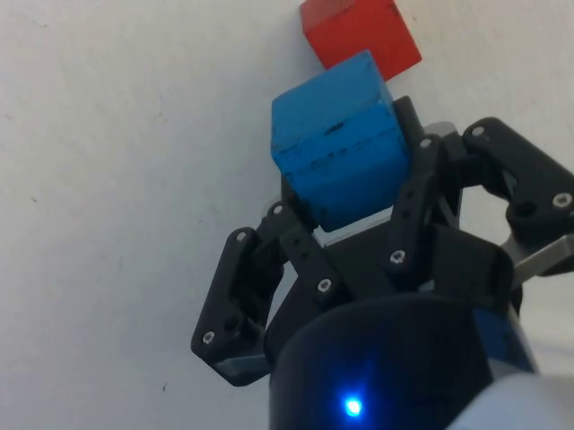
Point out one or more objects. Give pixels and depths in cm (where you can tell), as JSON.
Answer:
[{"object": "blue cube", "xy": [336, 153]}, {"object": "red cube", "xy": [360, 33], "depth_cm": 29.7}]

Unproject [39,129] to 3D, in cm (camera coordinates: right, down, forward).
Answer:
(-17.3, -6.6, 38.2)

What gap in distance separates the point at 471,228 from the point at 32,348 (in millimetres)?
417

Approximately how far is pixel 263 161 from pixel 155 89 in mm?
90

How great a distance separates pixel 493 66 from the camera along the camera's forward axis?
361 mm

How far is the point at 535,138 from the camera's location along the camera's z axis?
1.297ft

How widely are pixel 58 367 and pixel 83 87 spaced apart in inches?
12.17

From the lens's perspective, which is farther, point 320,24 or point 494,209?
point 494,209

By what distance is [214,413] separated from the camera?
0.60 metres

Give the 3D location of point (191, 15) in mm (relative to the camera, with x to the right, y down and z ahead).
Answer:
(-60, -128, 336)

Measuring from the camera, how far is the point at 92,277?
0.47 metres

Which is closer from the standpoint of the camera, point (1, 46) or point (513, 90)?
point (1, 46)

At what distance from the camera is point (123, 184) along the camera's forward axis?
0.41 m

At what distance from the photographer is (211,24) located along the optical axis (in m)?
0.34

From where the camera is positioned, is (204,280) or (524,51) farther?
(204,280)

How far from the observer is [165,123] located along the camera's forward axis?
38.1 cm

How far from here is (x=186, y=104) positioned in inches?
14.67

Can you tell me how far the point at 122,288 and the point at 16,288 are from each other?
0.09 metres
